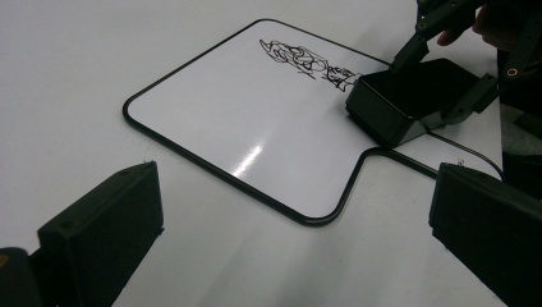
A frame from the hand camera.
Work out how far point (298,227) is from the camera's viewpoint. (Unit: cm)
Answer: Looks like 15.2 centimeters.
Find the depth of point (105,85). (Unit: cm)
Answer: 20.8 centimeters, roughly.
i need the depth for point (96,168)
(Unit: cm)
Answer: That's 16.0 centimeters.
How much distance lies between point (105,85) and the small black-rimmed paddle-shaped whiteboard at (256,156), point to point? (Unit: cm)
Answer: Best guess: 13.1 centimeters.
